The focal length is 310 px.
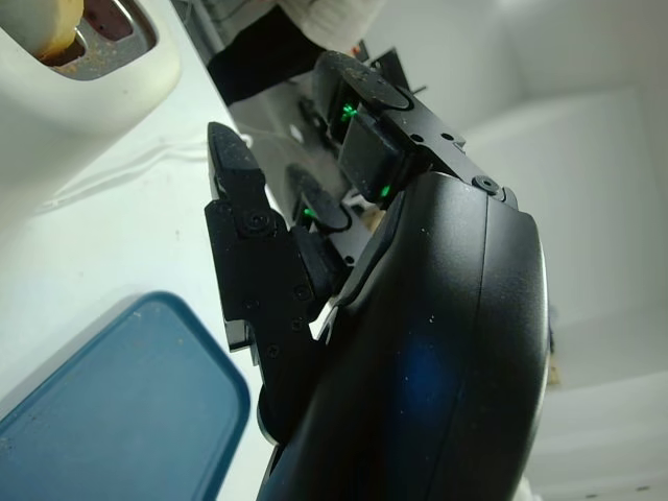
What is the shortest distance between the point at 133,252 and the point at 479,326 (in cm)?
29.9

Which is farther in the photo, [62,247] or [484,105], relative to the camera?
[484,105]

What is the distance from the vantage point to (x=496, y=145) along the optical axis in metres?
2.881

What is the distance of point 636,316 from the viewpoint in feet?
9.275

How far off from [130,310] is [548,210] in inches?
136.19

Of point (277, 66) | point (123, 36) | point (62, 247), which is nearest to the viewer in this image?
point (123, 36)

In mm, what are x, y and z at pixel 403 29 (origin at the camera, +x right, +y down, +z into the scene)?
(749, -1994, 2889)

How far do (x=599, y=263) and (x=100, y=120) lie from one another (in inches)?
149.23

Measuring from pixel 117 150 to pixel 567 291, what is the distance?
369.2 cm

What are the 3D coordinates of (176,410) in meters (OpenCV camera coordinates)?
(-0.124, 0.141, 0.265)

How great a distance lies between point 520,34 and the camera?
268.9 centimetres

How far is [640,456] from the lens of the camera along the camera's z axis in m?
2.613

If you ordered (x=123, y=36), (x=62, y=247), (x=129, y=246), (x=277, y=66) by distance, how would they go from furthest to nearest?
(x=277, y=66) → (x=129, y=246) → (x=62, y=247) → (x=123, y=36)

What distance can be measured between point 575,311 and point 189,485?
372.8cm

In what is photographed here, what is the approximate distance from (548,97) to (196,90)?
130.96 inches

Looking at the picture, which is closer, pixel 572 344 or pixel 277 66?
pixel 277 66

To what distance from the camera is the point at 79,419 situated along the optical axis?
20.2 centimetres

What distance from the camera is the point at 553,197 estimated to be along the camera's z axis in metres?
2.838

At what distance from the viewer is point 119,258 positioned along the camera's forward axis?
0.268m

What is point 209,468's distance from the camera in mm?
274

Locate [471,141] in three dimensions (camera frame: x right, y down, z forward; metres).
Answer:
(1.395, -0.973, 2.937)

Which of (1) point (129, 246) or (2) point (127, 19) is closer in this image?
(2) point (127, 19)

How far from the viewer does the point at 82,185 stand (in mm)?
260
